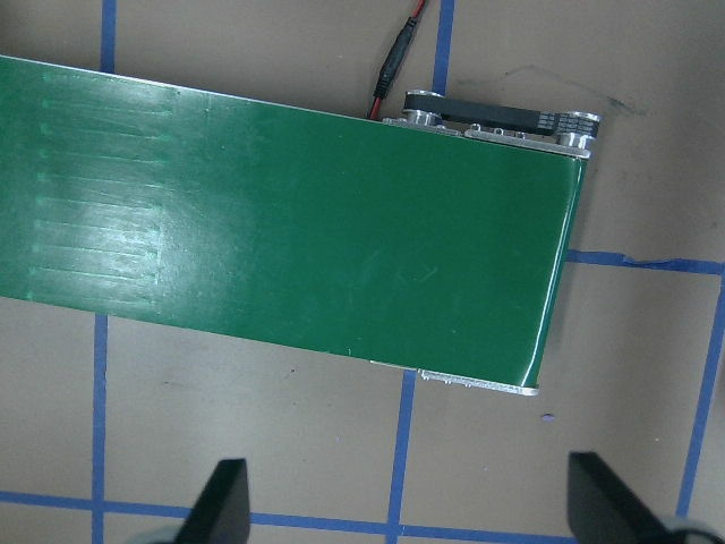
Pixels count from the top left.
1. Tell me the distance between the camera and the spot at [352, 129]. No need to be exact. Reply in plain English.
That's 32 centimeters.
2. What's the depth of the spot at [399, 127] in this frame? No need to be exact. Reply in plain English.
Depth: 32 centimeters.
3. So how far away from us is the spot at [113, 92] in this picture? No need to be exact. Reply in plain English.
32 centimeters from the camera.
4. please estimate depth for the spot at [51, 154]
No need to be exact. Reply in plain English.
That's 32 centimeters.
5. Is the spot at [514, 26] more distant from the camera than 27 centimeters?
Yes
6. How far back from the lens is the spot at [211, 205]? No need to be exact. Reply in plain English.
Somewhere near 33 centimeters.
